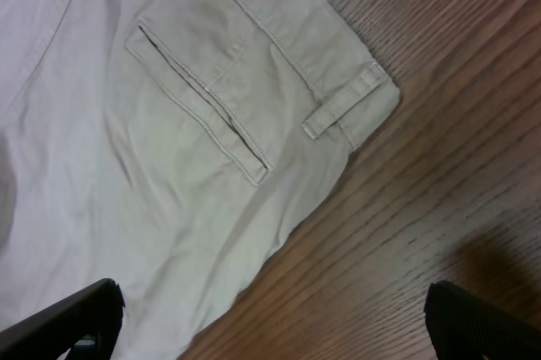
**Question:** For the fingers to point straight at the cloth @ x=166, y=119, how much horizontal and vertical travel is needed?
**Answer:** 3.3 inches to the left / 0.3 inches up

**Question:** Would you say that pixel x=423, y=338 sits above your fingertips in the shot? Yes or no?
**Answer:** no

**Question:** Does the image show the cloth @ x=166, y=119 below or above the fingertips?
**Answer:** above

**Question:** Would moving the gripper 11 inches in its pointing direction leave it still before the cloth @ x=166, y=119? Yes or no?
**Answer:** no

